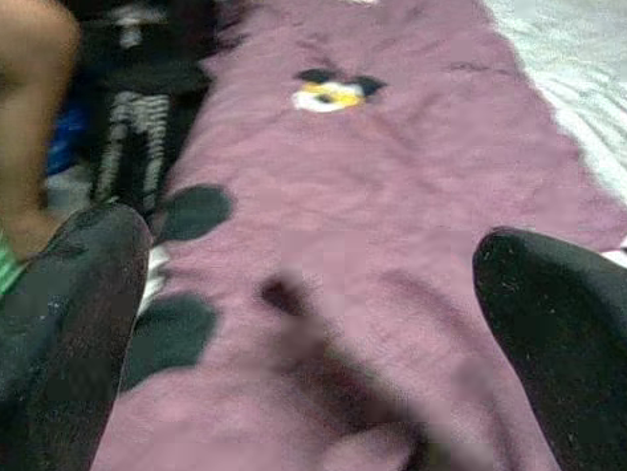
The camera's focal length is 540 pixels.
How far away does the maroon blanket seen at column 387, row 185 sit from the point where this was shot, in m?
approximately 0.511 m

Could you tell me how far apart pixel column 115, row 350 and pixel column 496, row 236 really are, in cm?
approximately 6.9 cm

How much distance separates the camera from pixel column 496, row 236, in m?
approximately 0.100 m

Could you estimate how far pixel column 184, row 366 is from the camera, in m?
approximately 0.331 m

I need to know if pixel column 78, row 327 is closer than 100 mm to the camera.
yes

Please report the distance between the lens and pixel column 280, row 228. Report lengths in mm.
approximately 458 mm

